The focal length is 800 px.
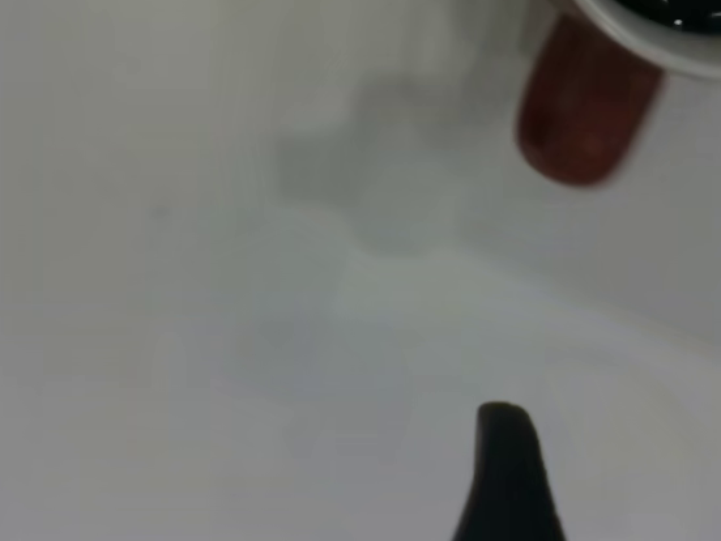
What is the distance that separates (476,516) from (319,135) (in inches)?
7.03

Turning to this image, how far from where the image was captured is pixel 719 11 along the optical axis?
22.0 centimetres

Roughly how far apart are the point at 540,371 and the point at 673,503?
3.18 inches

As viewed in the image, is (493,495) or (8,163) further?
(8,163)

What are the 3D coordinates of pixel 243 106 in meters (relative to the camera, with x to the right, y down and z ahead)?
(-0.036, -0.051, 0.251)

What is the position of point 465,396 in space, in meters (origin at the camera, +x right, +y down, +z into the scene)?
(0.039, 0.047, 0.295)

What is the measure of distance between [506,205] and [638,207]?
4.1cm

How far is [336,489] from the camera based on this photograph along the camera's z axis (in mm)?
324

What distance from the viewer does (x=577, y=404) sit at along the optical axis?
290mm

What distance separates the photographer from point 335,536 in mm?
337

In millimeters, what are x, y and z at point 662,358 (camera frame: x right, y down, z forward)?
(105, 31, 276)

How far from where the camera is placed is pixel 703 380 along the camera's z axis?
27.8 centimetres

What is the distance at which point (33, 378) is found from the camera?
0.31 m

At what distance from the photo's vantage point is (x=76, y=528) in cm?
35.3

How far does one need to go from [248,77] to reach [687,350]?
0.17 meters

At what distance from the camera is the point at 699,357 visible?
274 mm

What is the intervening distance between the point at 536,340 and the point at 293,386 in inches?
3.62

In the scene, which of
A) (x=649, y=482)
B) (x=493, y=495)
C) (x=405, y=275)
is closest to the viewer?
(x=493, y=495)

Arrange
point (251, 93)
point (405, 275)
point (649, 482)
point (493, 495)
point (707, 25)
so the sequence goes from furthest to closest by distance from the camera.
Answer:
point (649, 482)
point (405, 275)
point (251, 93)
point (707, 25)
point (493, 495)

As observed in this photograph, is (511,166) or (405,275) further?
(405,275)

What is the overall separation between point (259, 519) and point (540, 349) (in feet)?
0.47

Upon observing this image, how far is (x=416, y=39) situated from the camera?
235mm

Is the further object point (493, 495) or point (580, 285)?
point (580, 285)
